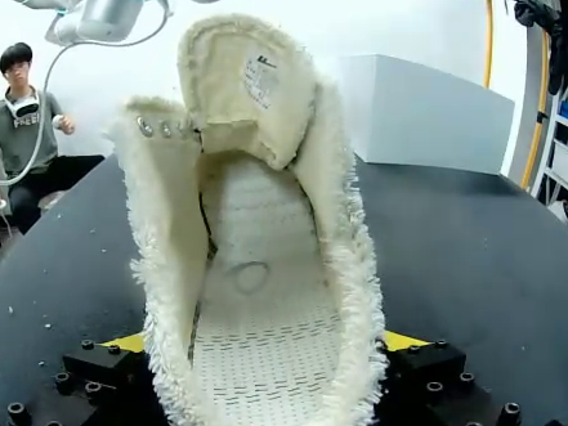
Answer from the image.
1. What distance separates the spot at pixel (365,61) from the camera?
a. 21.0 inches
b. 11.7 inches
b. 11.7 inches
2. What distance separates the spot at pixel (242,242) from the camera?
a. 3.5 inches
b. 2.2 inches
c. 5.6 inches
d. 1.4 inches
c. 5.6 inches
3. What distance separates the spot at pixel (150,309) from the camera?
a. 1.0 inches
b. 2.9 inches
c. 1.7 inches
b. 2.9 inches
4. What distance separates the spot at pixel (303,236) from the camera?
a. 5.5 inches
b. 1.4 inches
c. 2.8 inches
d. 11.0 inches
a. 5.5 inches
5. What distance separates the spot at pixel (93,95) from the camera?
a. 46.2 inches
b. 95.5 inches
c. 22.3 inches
a. 46.2 inches
